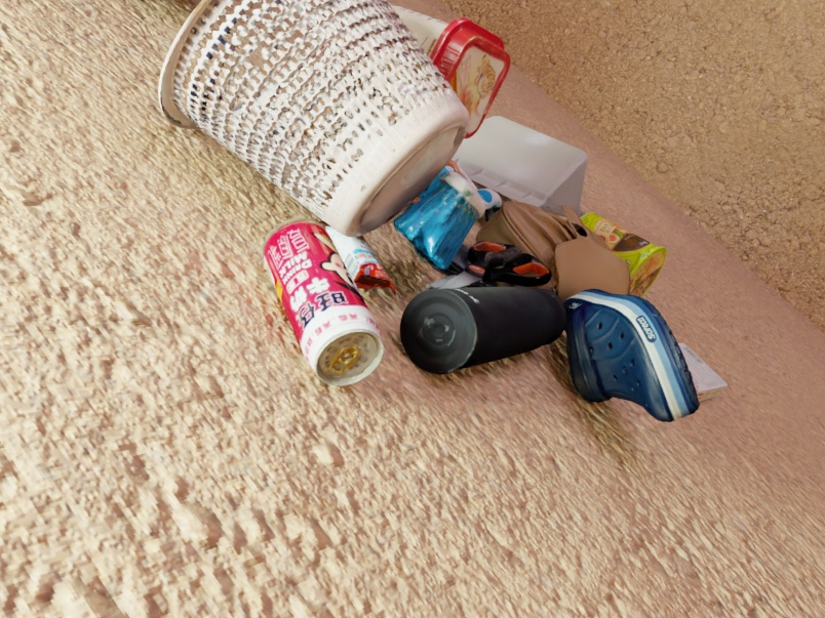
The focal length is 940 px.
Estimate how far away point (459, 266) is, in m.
1.015
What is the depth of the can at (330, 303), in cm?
67.3
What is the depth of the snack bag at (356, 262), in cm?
82.2
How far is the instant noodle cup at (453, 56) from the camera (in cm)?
94.9
